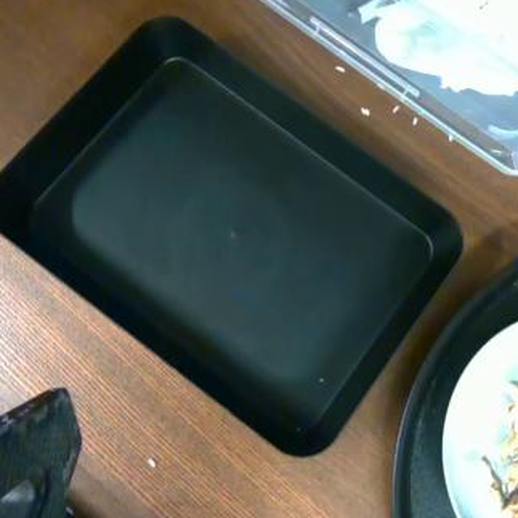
Query: Which way should the end effector shift to line up with the shallow black tray near 260,252, left or right?
[1] left [2] right
Result: 1
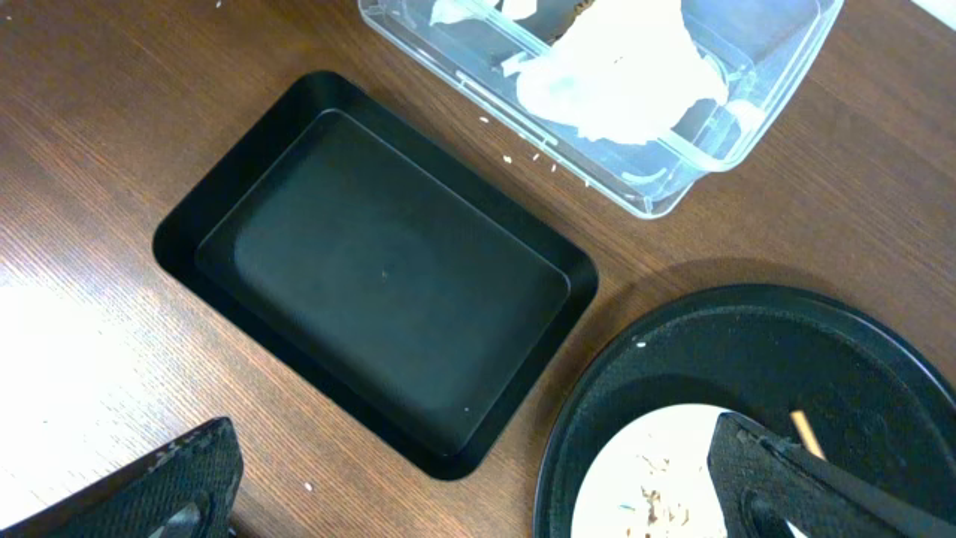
Query: Which way should the end effector shift to line up with the shallow black tray near 410,290, left or right?
[1] right [2] left
Result: 2
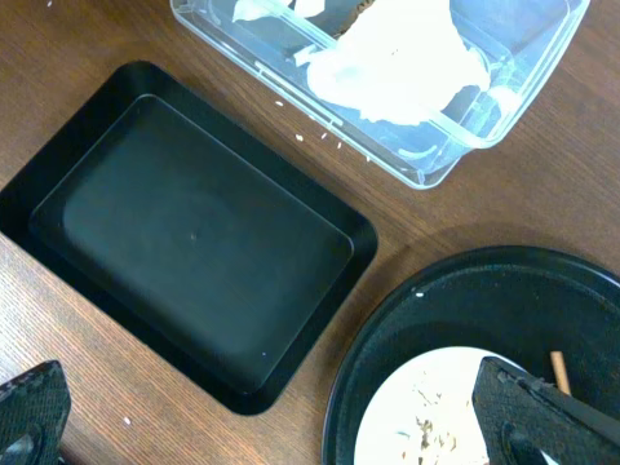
Query: Which way should the end effector shift to line up with the shallow black tray near 215,251, left or right?
[1] right [2] left
Result: 2
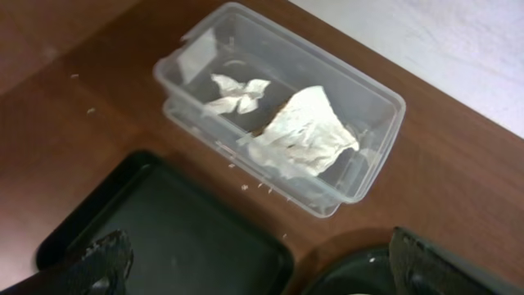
Query: Which way should the end effector shift to line up with the shallow black tray near 206,254, left or right?
[1] right [2] left
Result: 2
